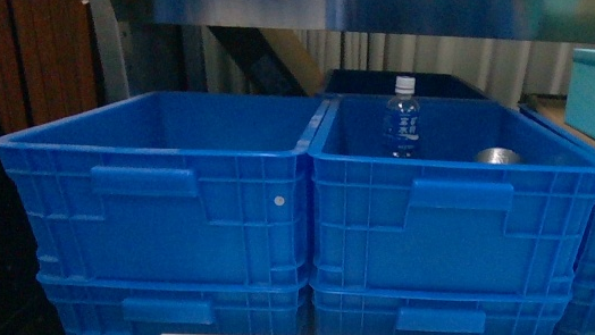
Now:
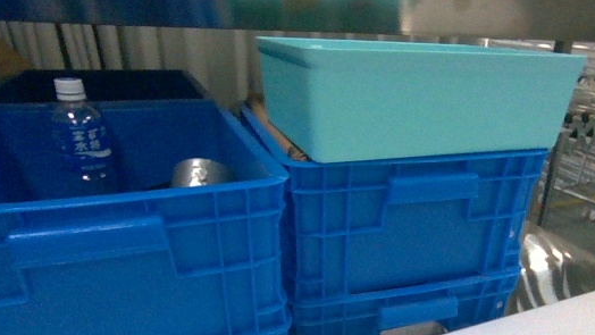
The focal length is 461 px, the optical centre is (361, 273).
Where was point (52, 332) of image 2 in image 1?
[407, 258]
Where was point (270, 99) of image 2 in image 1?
[579, 103]
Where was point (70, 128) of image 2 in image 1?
[399, 115]
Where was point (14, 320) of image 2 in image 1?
[389, 243]
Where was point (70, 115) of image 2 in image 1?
[400, 105]
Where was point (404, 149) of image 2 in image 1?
out of view
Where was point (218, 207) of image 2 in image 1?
[554, 184]
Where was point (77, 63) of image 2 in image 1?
[350, 65]
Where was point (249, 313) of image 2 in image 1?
[544, 278]
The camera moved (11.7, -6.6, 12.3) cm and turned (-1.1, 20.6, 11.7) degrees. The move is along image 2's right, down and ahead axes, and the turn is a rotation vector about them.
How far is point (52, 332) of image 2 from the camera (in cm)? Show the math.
Same point in image 1: (407, 258)
Lens distortion: small
Without the rotation = (407, 258) rotated by (1.1, -20.6, -11.7) degrees = (234, 257)
Shift in x = 234 − 52 = 182 px
Pixels from centre = 234 − 361 = -127 px
Depth = (focal length × move right − pixels from centre × move ahead) ÷ shift = (461 × 11.7 − (-127) × 12.3) ÷ 182 = (5393.7 − (-1562.1)) ÷ 182 = 6955.8 ÷ 182 = 38.2 cm
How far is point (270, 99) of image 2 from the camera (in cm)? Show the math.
Same point in image 1: (579, 103)
Lens distortion: small
Without the rotation = (579, 103) rotated by (1.1, -20.6, -11.7) degrees = (365, 86)
Shift in x = 365 − 270 = 95 px
Pixels from centre = 365 − 361 = 4 px
Depth = (focal length × move right − pixels from centre × move ahead) ÷ shift = (461 × 11.7 − 4 × 12.3) ÷ 95 = (5393.7 − 49.2) ÷ 95 = 5344.5 ÷ 95 = 56.3 cm
